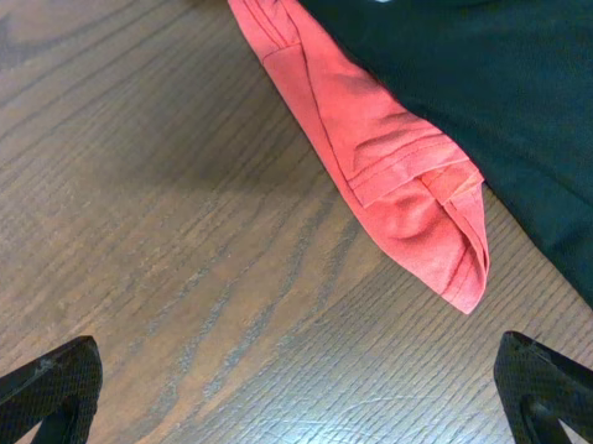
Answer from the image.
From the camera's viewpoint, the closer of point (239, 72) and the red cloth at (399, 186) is the red cloth at (399, 186).
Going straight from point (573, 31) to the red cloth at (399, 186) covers 14.1 centimeters.
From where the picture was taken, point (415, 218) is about 22.0 centimeters away.
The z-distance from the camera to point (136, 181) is 24.6 centimeters.
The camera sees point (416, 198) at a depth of 22.0 centimeters.
